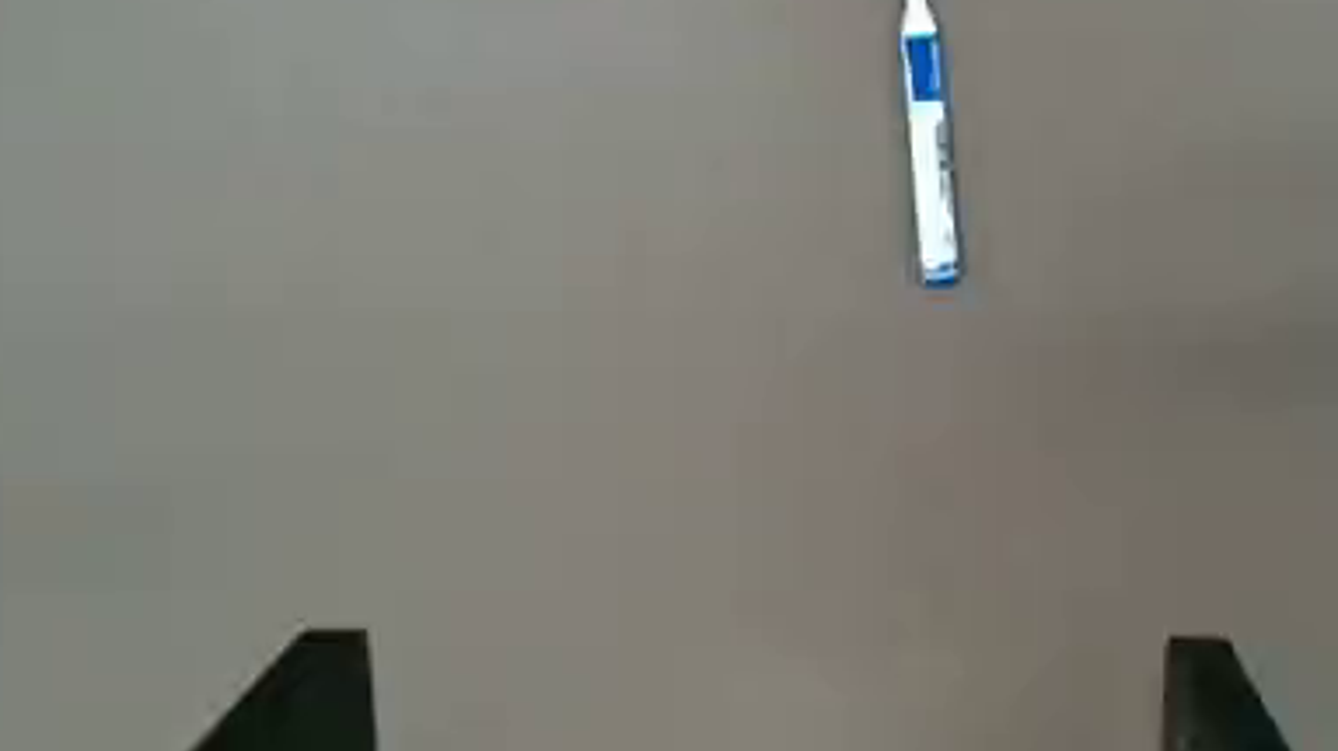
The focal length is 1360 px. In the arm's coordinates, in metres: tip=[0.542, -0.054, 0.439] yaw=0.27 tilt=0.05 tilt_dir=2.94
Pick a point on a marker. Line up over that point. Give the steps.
Marker: pixel (924, 43)
Going straight down, the gripper lands at: (893, 231)
Error right in the picture ~ 0.014 m
Error up in the picture ~ 0.080 m
Picture right, in the arm's axes = (cos(yaw), sin(yaw)) = (cos(0.27), sin(0.27)) = (0.964, 0.267)
Picture up, in the arm's axes = (-sin(yaw), cos(yaw)) = (-0.267, 0.964)
Move = error right * picture right + error up * picture up = 0.014 * (0.964, 0.267) + 0.080 * (-0.267, 0.964) = (-0.008, 0.081) m
Goal = tip + move = (0.542, -0.054) + (-0.008, 0.081) = (0.534, 0.027) m
Distance to move = sqrt((-0.008)**2 + 0.081**2) = 0.081 m
Lined up already (within 0.02 m)? 0.081 >= 0.02, so no
